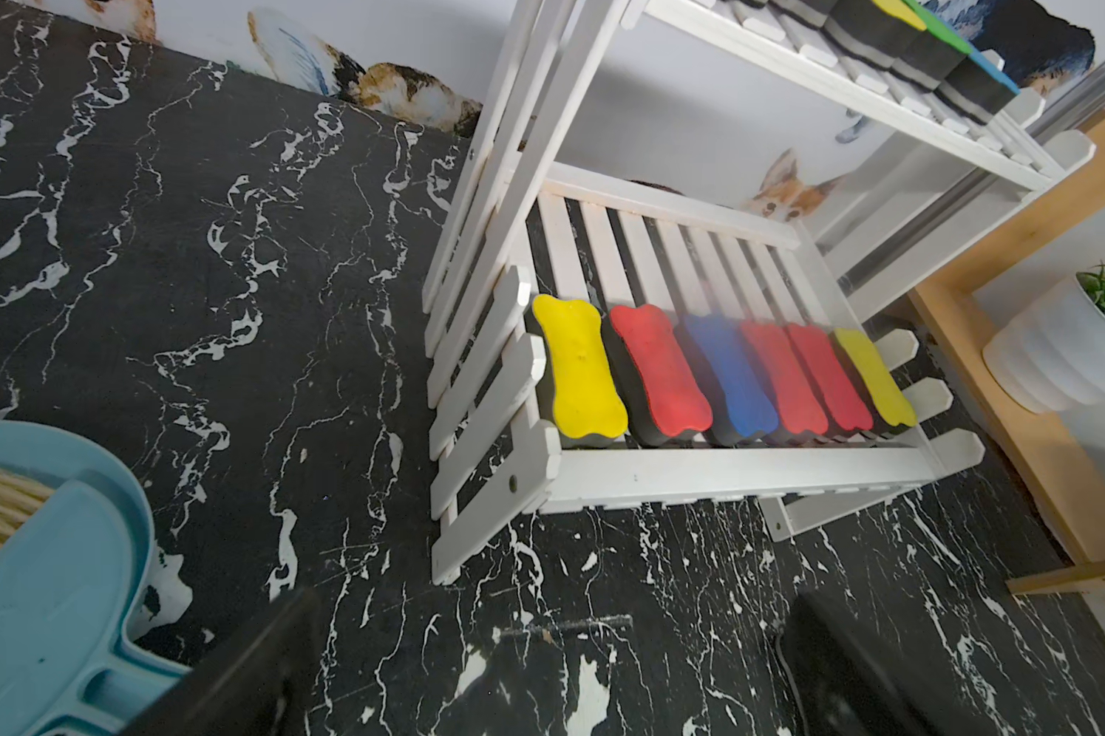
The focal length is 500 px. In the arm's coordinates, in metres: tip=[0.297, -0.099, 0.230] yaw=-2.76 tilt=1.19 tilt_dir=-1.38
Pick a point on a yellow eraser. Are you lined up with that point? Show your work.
Yellow eraser: pixel (590, 411)
Where the gripper would land, going straight down: (375, 706)
Offset right in the picture ≈ 0.048 m
Offset up in the picture ≈ 0.092 m
Picture right, in the arm's axes = (cos(yaw), sin(yaw)) = (cos(-2.76), sin(-2.76)) = (-0.928, -0.372)
Picture up, in the arm's axes = (-sin(yaw), cos(yaw)) = (0.372, -0.928)
Move = offset right × picture right + offset up × picture up = 0.048 × (-0.928, -0.372) + 0.092 × (0.372, -0.928) = (-0.010, -0.103) m
Target = tip + move = (0.297, -0.099) + (-0.010, -0.103) = (0.287, -0.202) m
Length of the move = √((-0.010)² + (-0.103)²) = 0.103 m
Lined up (within 0.02 m)? 0.103 ≥ 0.02, so no
